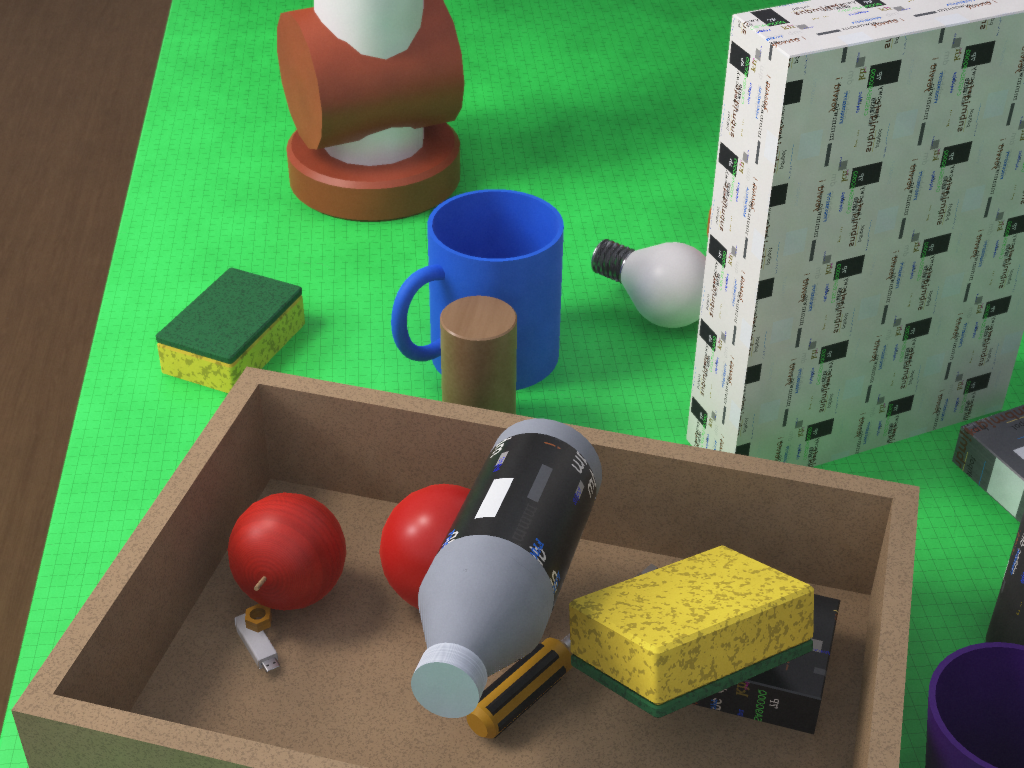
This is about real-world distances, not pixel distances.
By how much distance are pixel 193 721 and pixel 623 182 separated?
1.954 feet

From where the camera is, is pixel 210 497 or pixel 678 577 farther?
pixel 210 497

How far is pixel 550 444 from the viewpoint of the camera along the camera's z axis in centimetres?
73.3

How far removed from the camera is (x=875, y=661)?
68.3 centimetres

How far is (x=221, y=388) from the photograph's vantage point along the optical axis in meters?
0.940

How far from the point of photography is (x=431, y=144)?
113.4 centimetres

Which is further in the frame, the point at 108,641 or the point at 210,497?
the point at 210,497

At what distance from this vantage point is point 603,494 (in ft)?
2.660

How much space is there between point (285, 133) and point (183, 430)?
1.272 ft

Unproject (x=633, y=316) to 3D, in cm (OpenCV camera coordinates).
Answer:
(8.4, -4.7, 101.5)

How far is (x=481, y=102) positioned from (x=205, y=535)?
23.34 inches

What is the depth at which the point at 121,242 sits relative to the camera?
3.554ft

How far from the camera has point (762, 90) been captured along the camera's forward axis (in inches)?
28.71

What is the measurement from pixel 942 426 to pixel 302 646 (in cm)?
42.6

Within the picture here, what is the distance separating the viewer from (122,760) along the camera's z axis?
644 millimetres

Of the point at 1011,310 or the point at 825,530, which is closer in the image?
the point at 825,530

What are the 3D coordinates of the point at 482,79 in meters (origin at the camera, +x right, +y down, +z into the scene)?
(-0.026, -0.271, 1.301)

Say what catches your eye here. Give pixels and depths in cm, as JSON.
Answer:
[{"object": "plug", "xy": [258, 646], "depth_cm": 76.0}, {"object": "screwdriver", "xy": [523, 685], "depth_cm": 72.4}]
